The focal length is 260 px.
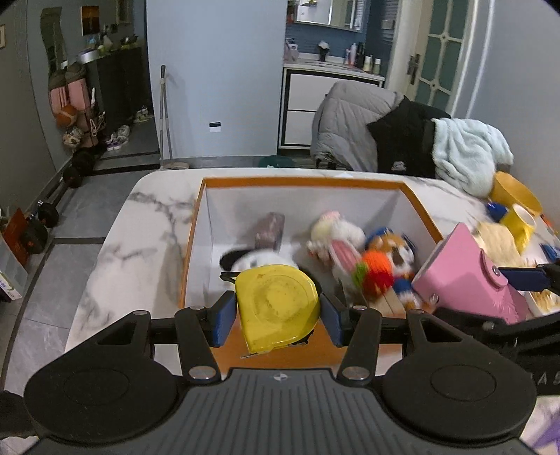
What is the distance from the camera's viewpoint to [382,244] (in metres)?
0.30

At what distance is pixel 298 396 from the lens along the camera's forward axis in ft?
0.17

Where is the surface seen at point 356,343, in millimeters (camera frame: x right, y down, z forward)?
(25, 34, 74)

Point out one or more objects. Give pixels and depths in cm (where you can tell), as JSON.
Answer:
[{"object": "yellow tape measure", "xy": [278, 310], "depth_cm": 13.6}, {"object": "wallet", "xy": [466, 277], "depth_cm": 14.2}, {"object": "small dark box", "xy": [268, 229], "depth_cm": 34.2}, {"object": "yellow bowl", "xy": [515, 193]}, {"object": "white marble table", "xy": [140, 224], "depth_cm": 39.4}, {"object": "orange box", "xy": [301, 183], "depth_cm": 32.5}]

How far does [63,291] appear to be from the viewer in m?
0.97

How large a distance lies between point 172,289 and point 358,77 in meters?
1.84

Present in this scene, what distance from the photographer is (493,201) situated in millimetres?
489

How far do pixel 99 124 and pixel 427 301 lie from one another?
270.5 centimetres

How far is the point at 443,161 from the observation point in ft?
1.93

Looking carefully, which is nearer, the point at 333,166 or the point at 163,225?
the point at 163,225

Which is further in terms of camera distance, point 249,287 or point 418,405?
point 249,287

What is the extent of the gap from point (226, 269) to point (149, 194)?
11.51 inches

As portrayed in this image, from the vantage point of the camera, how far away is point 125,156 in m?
1.93

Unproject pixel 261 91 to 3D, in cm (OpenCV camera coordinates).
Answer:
(-11.3, -101.0, 165.5)

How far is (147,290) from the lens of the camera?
0.31 meters

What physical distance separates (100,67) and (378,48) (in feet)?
7.92

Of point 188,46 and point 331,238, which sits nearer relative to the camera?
point 331,238

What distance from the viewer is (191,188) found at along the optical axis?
1.551 ft
